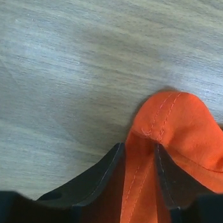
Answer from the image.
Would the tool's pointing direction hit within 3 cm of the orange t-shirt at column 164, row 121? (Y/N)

Y

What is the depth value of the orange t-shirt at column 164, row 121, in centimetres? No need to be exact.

15 cm

